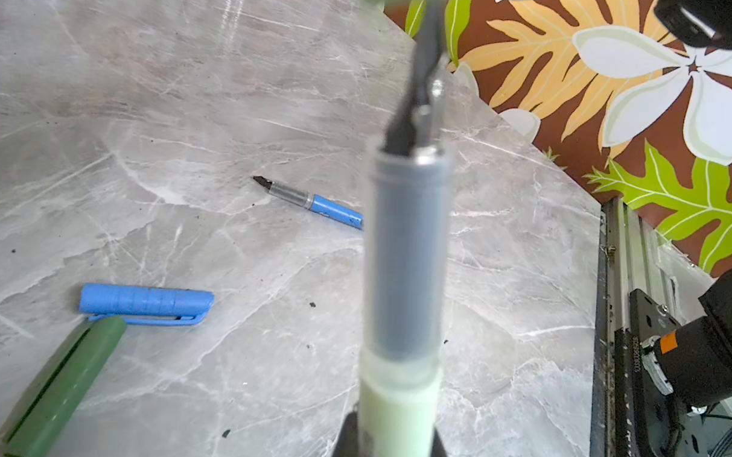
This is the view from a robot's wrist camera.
Which is farther from the spot the photo was taken from, the surface at (178, 161) or the surface at (198, 14)?
(A) the surface at (178, 161)
(B) the surface at (198, 14)
=> B
closer one? the surface at (253, 37) / the surface at (69, 151)
(A) the surface at (69, 151)
(B) the surface at (253, 37)
=> A
Compute the depth of the surface at (589, 204) in camera coordinates.
(A) 285 mm
(B) 559 mm
=> B
Depth estimate for the surface at (289, 428), please.
(A) 111 mm
(B) 217 mm
(C) 304 mm
(D) 155 mm
=> B
So how far away from us is the surface at (569, 387) in this picture?
(A) 171 mm
(B) 642 mm
(C) 331 mm
=> C
Tell me the distance between the surface at (589, 204) and the surface at (198, 14).
(A) 529 mm
(B) 361 mm
=> A
